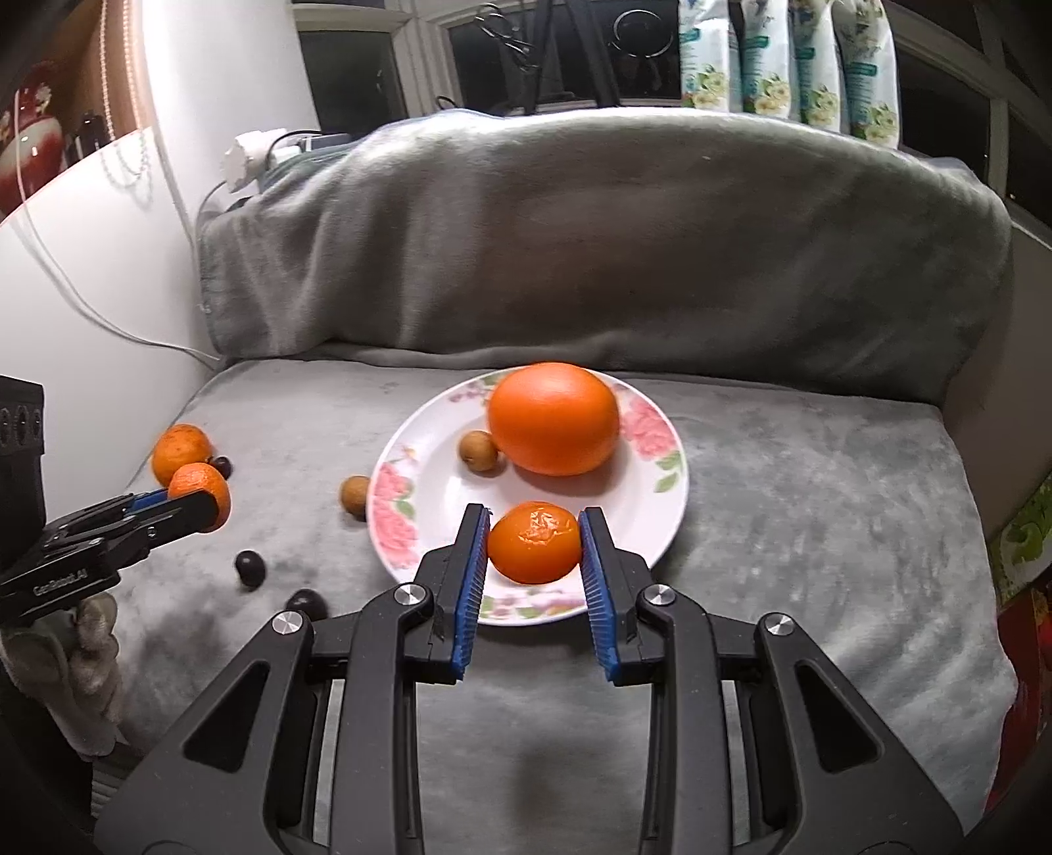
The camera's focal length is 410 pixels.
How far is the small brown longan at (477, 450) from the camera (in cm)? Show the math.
True span ≈ 2.7 cm
Opposite edges: (467, 432), (488, 471)
Span in pixels = sqrt((488 - 467)^2 + (471 - 432)^2) = 44 px
Depth = focal length * true span / span in pixels = 410 * 2.7 / 44 = 25.2 cm
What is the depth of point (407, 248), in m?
0.305
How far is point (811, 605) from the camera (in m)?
0.155
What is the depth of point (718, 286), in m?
0.247
